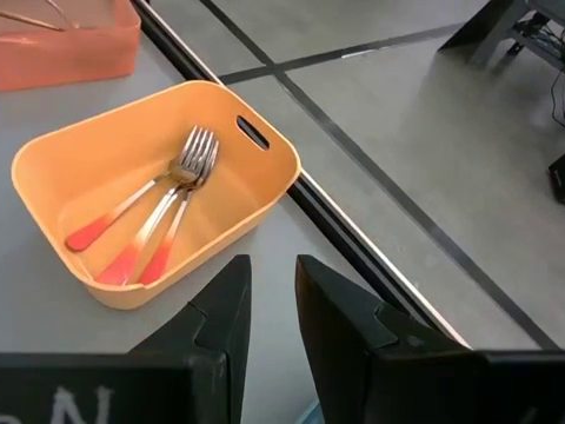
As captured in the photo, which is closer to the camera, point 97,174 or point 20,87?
point 97,174

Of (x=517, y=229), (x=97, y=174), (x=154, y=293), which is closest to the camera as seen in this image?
(x=154, y=293)

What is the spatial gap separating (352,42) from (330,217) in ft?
7.641

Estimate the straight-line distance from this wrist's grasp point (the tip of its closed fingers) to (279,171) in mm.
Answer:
249

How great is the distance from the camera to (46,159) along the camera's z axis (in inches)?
11.08

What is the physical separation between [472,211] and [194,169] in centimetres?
174.3

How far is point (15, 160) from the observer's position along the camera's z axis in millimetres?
249

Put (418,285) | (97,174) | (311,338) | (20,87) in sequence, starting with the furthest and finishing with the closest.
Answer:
1. (418,285)
2. (20,87)
3. (97,174)
4. (311,338)

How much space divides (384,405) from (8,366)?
0.171 ft

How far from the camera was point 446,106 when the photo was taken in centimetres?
229.3

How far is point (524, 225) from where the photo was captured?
6.175 ft

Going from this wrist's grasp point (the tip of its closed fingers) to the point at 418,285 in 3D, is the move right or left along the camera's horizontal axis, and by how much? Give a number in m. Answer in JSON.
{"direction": "right", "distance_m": 0.509}

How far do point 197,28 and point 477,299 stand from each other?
1.887m

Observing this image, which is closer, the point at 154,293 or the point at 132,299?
the point at 132,299

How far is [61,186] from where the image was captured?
1.014ft

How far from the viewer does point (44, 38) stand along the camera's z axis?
0.365 m

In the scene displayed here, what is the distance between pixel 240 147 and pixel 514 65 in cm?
314.9

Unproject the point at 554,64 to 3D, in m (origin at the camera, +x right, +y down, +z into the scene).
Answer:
(1.659, -0.905, 2.497)

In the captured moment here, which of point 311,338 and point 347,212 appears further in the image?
point 347,212

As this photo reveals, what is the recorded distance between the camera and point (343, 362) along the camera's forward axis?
0.077 m

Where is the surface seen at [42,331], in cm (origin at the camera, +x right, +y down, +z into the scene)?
(-17.9, 9.0, 27.0)

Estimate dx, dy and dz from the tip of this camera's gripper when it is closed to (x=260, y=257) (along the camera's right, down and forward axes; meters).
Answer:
(-0.021, 0.025, 0.253)

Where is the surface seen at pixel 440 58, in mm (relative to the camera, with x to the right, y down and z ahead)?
(1038, -1015, 2627)

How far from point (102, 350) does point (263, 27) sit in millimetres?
2313

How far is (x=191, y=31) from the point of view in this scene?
2.036 m

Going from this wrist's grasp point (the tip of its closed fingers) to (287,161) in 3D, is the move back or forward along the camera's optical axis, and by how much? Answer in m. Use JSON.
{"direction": "forward", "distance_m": 0.231}

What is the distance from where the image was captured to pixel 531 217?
1932 mm
